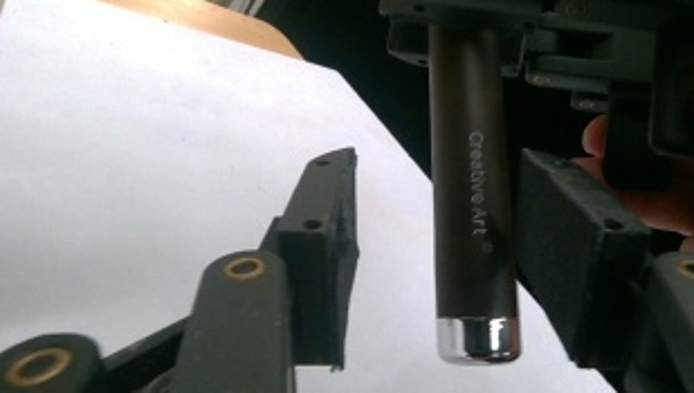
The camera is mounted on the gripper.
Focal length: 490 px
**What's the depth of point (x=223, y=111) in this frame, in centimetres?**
30.7 centimetres

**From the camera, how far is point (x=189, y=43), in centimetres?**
34.0 centimetres

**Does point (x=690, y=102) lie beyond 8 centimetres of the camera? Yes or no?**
Yes

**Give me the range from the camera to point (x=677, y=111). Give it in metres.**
0.102 metres

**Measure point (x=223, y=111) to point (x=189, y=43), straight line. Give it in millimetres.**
69 millimetres

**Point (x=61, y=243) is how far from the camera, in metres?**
0.177 metres

